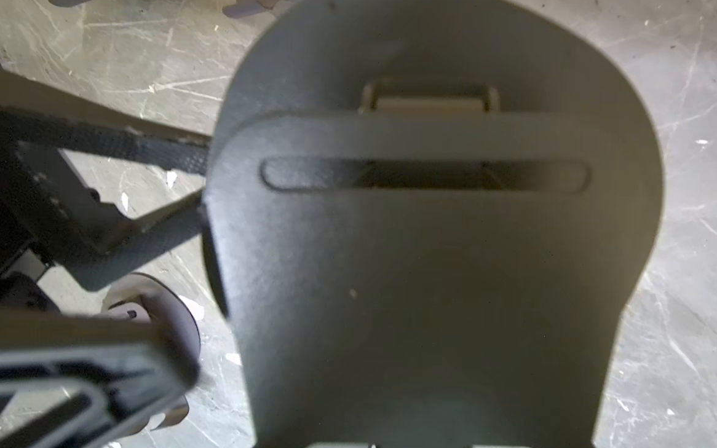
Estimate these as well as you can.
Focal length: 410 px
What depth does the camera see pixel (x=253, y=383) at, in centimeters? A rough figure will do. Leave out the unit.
7
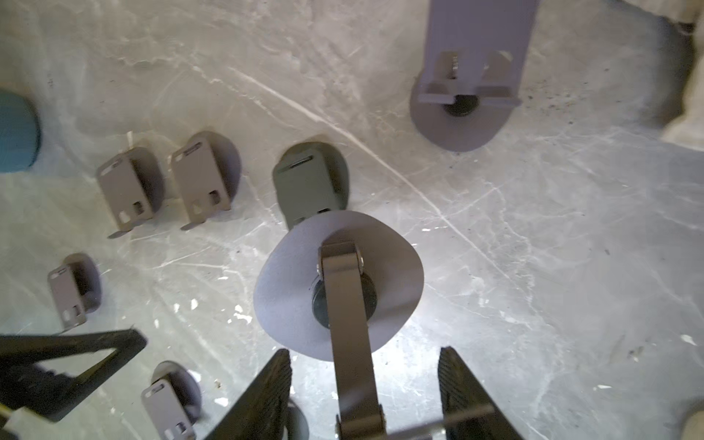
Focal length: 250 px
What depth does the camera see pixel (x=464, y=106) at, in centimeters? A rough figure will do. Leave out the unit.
21
